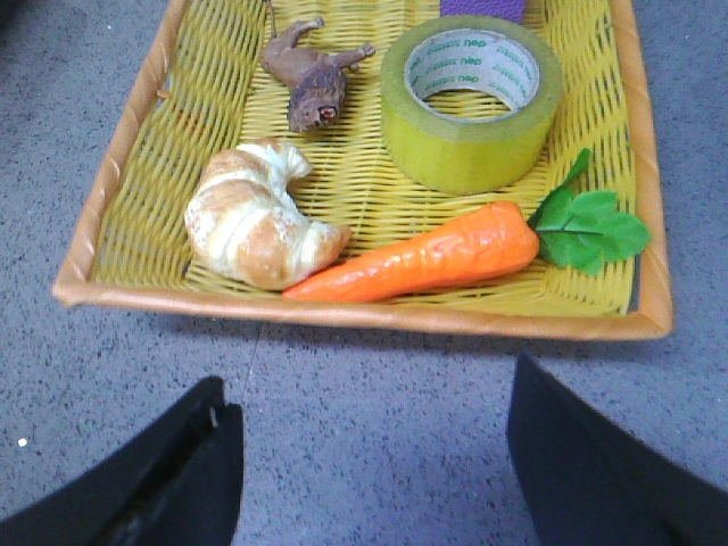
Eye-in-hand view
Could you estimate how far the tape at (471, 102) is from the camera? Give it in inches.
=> ~15.7 in.
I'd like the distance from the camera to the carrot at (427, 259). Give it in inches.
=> ~11.8 in.
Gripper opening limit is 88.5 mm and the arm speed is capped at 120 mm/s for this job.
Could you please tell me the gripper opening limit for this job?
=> The gripper opening limit is 88.5 mm.
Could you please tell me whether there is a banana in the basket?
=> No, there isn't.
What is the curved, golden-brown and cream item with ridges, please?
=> A croissant, possibly a toy.
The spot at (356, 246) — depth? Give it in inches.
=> ~13.5 in.
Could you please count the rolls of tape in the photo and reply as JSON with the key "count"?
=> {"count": 1}
